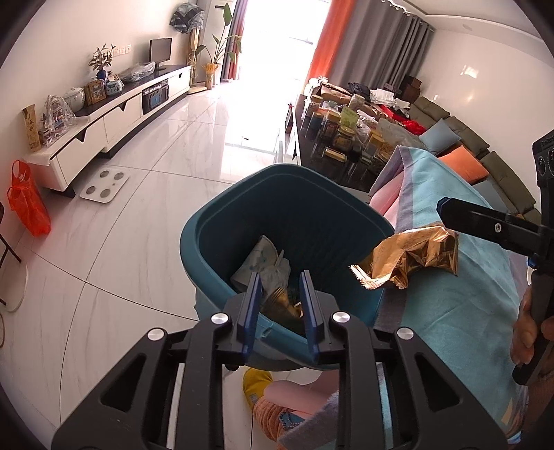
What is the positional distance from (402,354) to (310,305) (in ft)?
0.142

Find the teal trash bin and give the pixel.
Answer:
(215, 222)

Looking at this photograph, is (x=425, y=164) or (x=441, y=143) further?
(x=441, y=143)

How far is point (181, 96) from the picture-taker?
6.597 ft

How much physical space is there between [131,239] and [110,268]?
0.578ft

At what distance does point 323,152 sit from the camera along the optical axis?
963mm

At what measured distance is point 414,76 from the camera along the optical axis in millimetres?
2456

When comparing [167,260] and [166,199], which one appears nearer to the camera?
[167,260]

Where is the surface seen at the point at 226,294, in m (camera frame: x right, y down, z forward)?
(-0.037, 0.051, 0.142)

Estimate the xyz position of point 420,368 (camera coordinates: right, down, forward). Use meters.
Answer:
(0.045, 0.047, 0.045)

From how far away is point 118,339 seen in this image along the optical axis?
1.718 feet

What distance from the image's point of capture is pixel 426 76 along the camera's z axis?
7.290 ft

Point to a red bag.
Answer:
(28, 204)

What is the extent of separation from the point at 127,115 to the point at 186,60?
162.2cm

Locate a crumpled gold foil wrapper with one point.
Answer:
(409, 260)

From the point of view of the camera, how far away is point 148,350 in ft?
0.162

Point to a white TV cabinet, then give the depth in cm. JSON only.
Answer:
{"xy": [114, 118], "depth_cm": 100.8}

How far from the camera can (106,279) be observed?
65.2cm

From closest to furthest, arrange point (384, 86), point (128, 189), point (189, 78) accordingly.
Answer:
1. point (128, 189)
2. point (189, 78)
3. point (384, 86)

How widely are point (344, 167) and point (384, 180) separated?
481 millimetres

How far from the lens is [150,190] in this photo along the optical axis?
103.6cm

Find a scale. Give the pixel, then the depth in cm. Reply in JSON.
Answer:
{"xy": [104, 183], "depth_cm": 96.9}
